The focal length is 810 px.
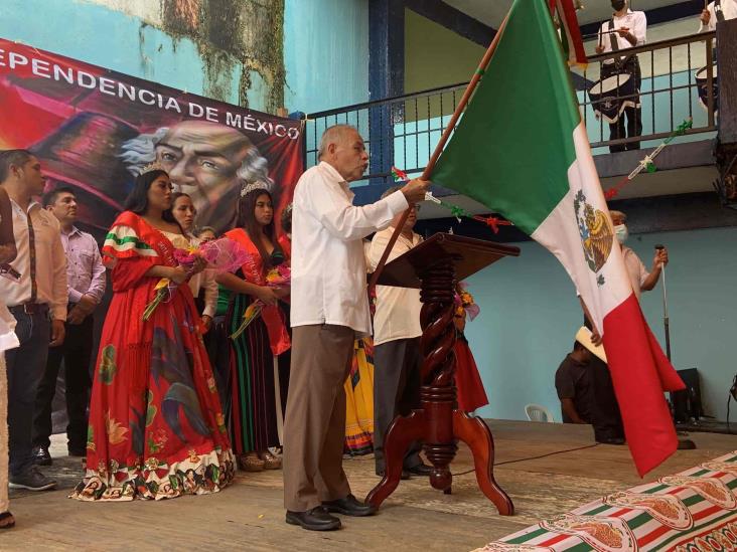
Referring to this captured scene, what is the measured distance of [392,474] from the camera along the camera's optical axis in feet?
10.2

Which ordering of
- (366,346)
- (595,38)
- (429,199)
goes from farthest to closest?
(595,38)
(429,199)
(366,346)

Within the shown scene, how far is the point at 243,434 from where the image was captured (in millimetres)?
4352

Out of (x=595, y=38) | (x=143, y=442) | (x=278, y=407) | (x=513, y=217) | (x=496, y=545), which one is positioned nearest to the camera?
(x=496, y=545)

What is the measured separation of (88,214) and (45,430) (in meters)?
1.37

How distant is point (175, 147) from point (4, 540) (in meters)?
3.41

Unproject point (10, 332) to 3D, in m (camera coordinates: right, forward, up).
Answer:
(-1.26, 2.84, -0.20)

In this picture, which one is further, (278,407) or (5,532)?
(278,407)

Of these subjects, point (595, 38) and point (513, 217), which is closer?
point (513, 217)

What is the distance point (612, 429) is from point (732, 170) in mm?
2430

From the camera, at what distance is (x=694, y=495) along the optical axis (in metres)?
1.95

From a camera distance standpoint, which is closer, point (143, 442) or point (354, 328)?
point (354, 328)

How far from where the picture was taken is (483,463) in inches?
118

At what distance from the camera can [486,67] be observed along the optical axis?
2.88 metres

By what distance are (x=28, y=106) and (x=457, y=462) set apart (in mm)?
3247

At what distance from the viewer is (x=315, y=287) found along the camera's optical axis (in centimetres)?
290

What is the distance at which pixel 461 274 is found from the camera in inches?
134

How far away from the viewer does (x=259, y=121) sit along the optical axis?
626 cm

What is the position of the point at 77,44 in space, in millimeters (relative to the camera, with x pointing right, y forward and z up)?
(-2597, 7188, 2063)

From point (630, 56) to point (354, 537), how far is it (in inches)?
237

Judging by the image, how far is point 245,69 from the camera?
8883 mm

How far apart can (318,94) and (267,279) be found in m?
5.92

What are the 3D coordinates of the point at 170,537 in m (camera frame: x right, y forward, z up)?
(-0.68, 2.79, -0.91)
